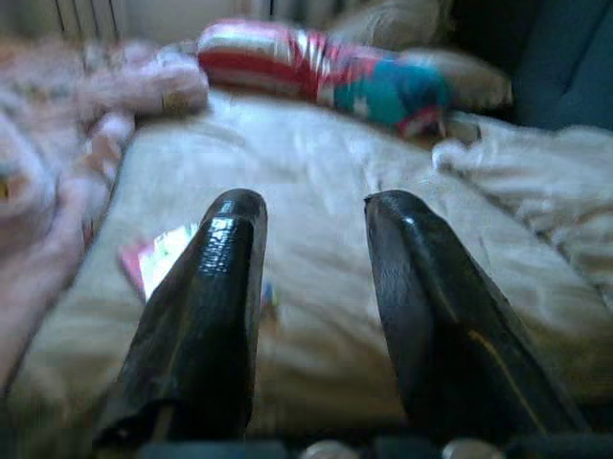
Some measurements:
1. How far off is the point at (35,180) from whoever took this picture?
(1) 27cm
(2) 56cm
2
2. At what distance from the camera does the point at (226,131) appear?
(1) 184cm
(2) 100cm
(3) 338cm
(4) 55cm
2
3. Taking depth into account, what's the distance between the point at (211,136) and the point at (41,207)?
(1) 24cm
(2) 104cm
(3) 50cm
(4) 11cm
3
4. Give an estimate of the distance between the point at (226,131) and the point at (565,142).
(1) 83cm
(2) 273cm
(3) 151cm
1
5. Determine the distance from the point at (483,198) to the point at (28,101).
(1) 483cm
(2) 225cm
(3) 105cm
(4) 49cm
3
